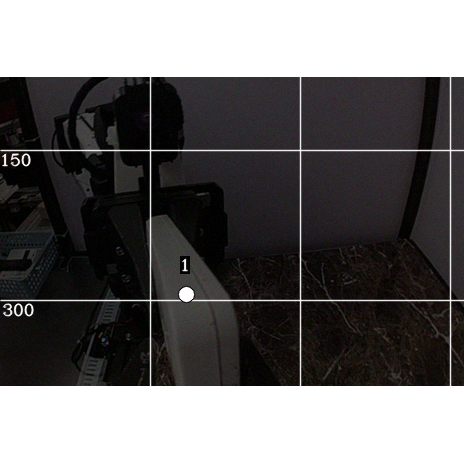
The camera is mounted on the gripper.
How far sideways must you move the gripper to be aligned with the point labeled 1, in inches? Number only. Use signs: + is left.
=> 0.1
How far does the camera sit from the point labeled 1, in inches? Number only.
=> 3.1
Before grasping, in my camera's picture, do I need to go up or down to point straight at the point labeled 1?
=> up
